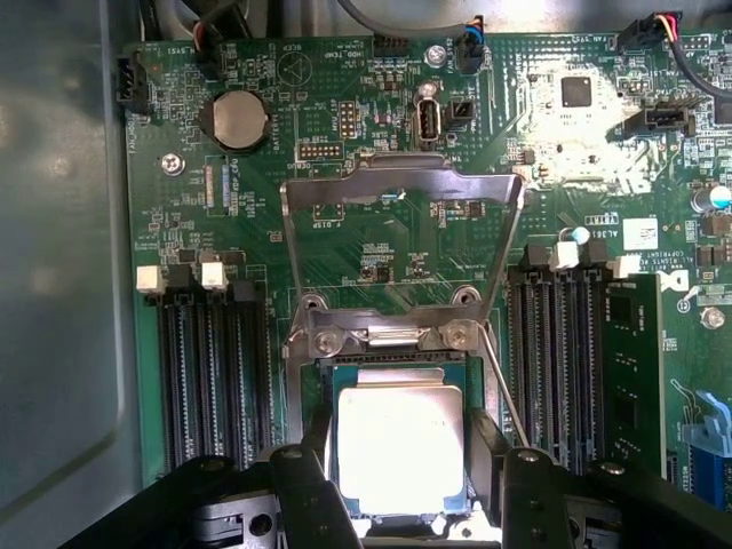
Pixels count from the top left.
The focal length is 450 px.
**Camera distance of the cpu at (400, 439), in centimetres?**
about 13.5 centimetres

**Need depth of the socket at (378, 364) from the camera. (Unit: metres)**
about 0.154 metres

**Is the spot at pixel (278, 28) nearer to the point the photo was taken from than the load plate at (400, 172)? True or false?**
false

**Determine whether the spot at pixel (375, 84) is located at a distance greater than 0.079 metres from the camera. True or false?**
true

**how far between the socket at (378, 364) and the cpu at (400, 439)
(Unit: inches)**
about 1.1 inches

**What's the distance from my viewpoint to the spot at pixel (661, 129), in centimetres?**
about 16.0 centimetres

